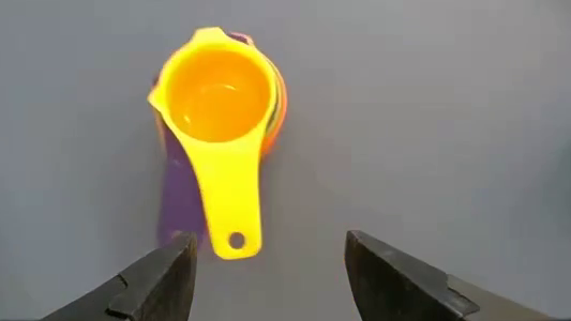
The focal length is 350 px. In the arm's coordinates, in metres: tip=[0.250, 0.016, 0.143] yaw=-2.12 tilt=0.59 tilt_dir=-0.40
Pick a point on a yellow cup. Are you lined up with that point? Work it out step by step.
Yellow cup: at (218, 102)
Going straight down, the gripper lands at: (285, 266)
Offset right in the picture ~ -0.042 m
Offset up in the picture ~ 0.105 m
Picture right, in the arm's axes = (cos(yaw), sin(yaw)) = (cos(-2.12), sin(-2.12)) = (-0.522, -0.853)
Picture up, in the arm's axes = (-sin(yaw), cos(yaw)) = (0.853, -0.522)
Move = offset right * picture right + offset up * picture up = -0.042 * (-0.522, -0.853) + 0.105 * (0.853, -0.522) = (0.111, -0.019) m
Goal = tip + move = (0.250, 0.016) + (0.111, -0.019) = (0.361, -0.003) m
Length of the move = sqrt(0.111**2 + (-0.019)**2) = 0.113 m
Lined up (within 0.02 m)? 0.113 >= 0.02, so no
